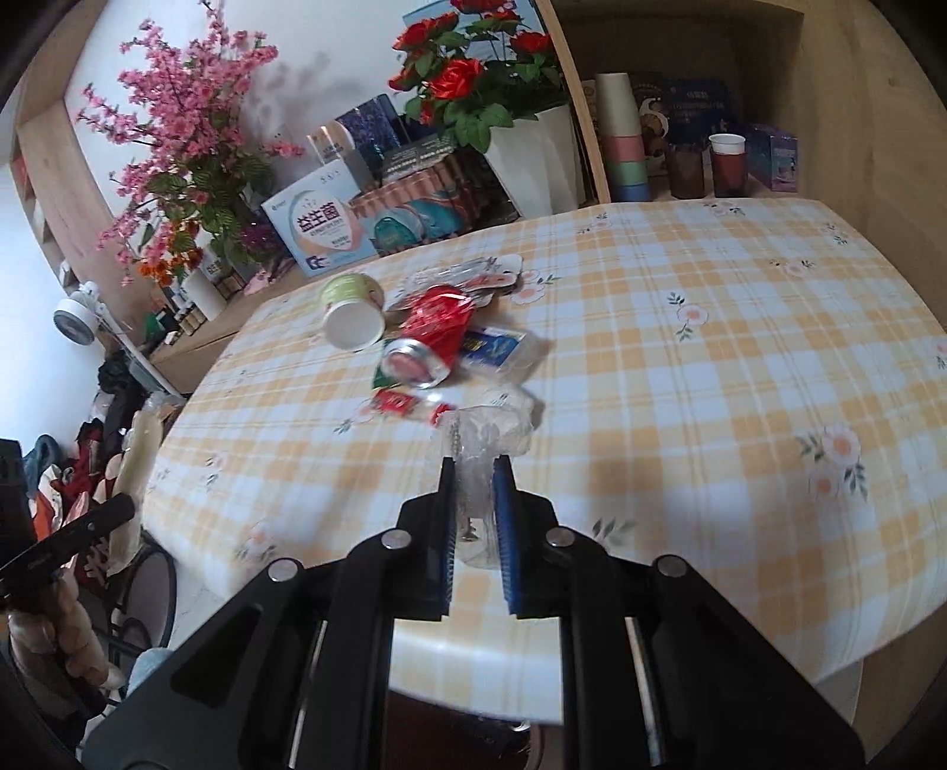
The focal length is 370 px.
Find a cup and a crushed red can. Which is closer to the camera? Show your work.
Cup: at (350, 300), depth ≈ 38.0 cm
Crushed red can: at (422, 356), depth ≈ 29.5 cm
Depths: 29.5 < 38.0
Closer to the camera: crushed red can
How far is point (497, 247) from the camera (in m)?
0.498
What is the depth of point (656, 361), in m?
0.268
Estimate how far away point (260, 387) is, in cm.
47.3
